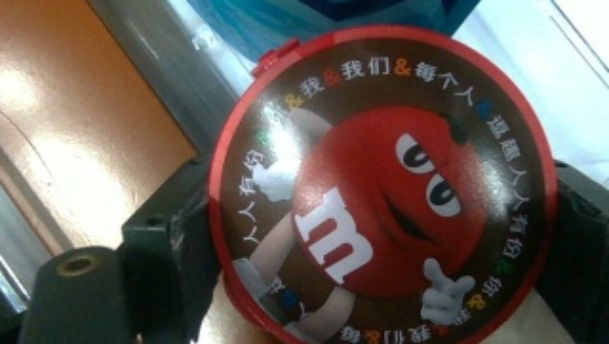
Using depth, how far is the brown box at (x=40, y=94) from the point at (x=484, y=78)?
0.116 m
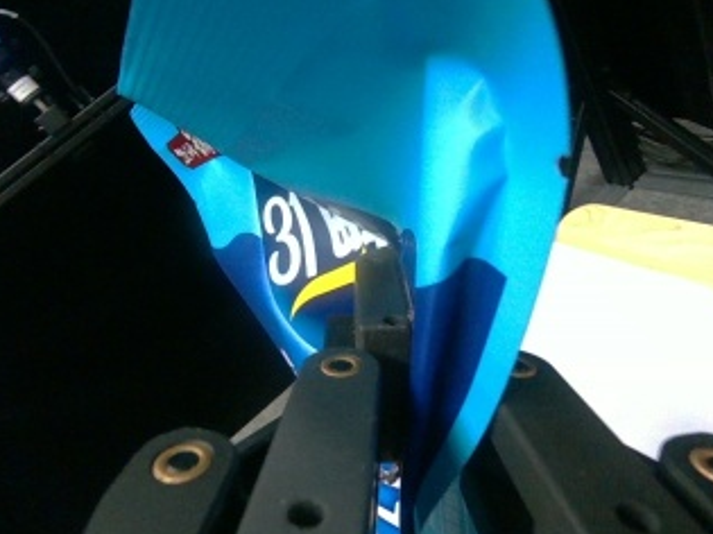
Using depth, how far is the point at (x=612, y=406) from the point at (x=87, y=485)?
1.118 m
